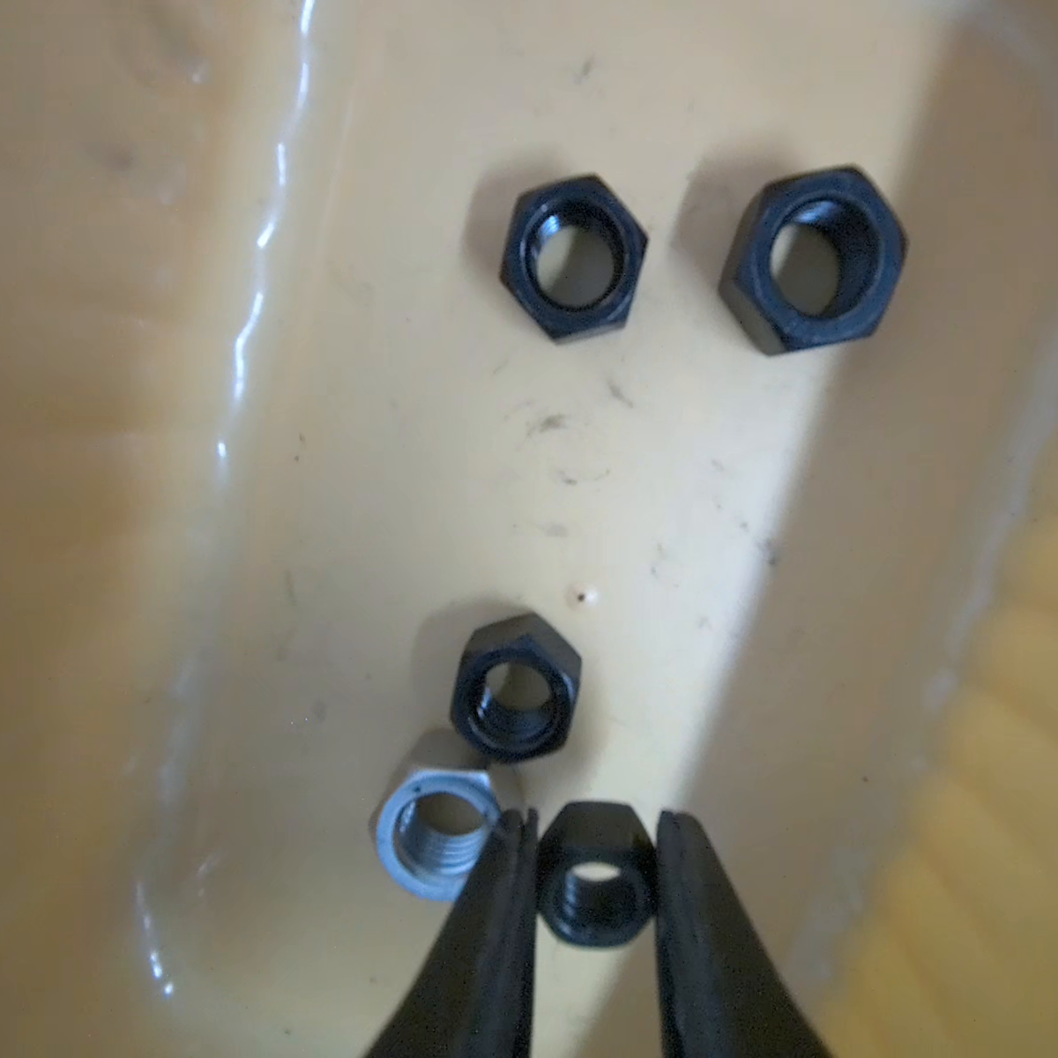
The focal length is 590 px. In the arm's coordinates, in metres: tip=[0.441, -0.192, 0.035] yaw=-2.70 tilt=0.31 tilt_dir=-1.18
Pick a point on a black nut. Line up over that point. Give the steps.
Black nut: at (596, 884)
Spot straight below the gripper: (600, 846)
Error right in the picture ≈ -0.001 m
Error up in the picture ≈ -0.004 m
Picture right, in the arm's axes = (cos(yaw), sin(yaw)) = (cos(-2.70), sin(-2.70)) = (-0.904, -0.427)
Picture up, in the arm's axes = (-sin(yaw), cos(yaw)) = (0.427, -0.904)
Move = error right × picture right + error up × picture up = -0.001 × (-0.904, -0.427) + (-0.004) × (0.427, -0.904) = (-0.001, 0.004) m
Target = tip + move = (0.441, -0.192) + (-0.001, 0.004) = (0.440, -0.188) m
Distance to move = √((-0.001)² + 0.004²) = 0.004 m
Lined up before the move (within 0.02 m)? 0.004 < 0.02, so yes
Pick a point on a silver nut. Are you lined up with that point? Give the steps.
Silver nut: at (437, 841)
Spot straight below the gripper: (600, 846)
Error right in the picture ≈ -0.031 m
Error up in the picture ≈ -0.009 m
Picture right, in the arm's axes = (cos(yaw), sin(yaw)) = (cos(-2.70), sin(-2.70)) = (-0.904, -0.427)
Picture up, in the arm's axes = (-sin(yaw), cos(yaw)) = (0.427, -0.904)
Move = error right × picture right + error up × picture up = -0.031 × (-0.904, -0.427) + (-0.009) × (0.427, -0.904) = (0.024, 0.021) m
Target = tip + move = (0.441, -0.192) + (0.024, 0.021) = (0.465, -0.171) m
Distance to move = √(0.024² + 0.021²) = 0.032 m
Lined up (within 0.02 m)? 0.032 ≥ 0.02, so no
